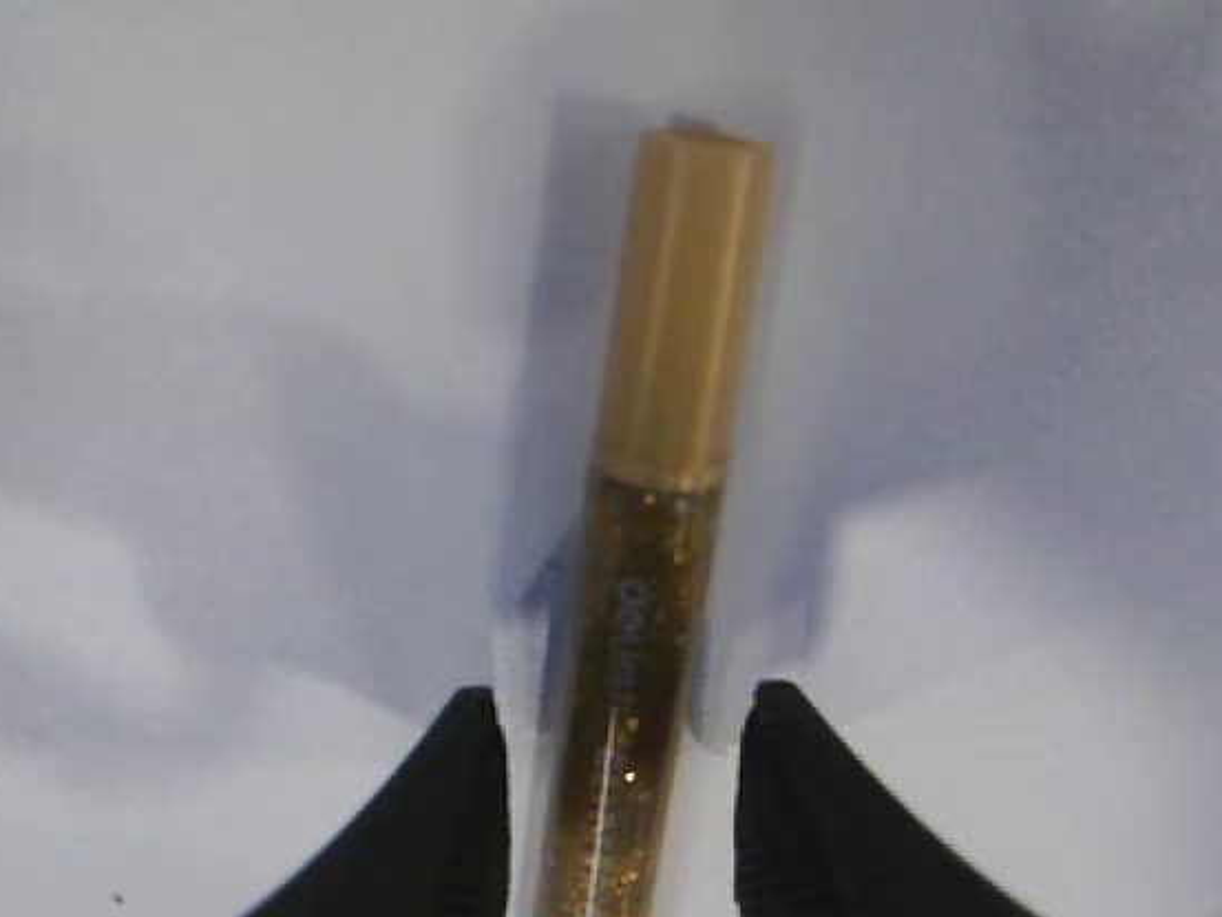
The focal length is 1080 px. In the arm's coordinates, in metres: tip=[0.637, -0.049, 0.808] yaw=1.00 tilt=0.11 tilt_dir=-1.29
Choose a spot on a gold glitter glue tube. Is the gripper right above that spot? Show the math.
Gold glitter glue tube: at (701, 182)
Going straight down, the gripper lands at: (615, 717)
Offset right in the picture ≈ 0.007 m
Offset up in the picture ≈ 0.057 m
Picture right, in the arm's axes = (cos(yaw), sin(yaw)) = (cos(1.00), sin(1.00)) = (0.540, 0.841)
Picture up, in the arm's axes = (-sin(yaw), cos(yaw)) = (-0.841, 0.540)
Move = offset right × picture right + offset up × picture up = 0.007 × (0.540, 0.841) + 0.057 × (-0.841, 0.540) = (-0.044, 0.037) m
Target = tip + move = (0.637, -0.049) + (-0.044, 0.037) = (0.593, -0.012) m
Distance to move = √((-0.044)² + 0.037²) = 0.057 m
Lined up (within 0.02 m)? 0.057 ≥ 0.02, so no
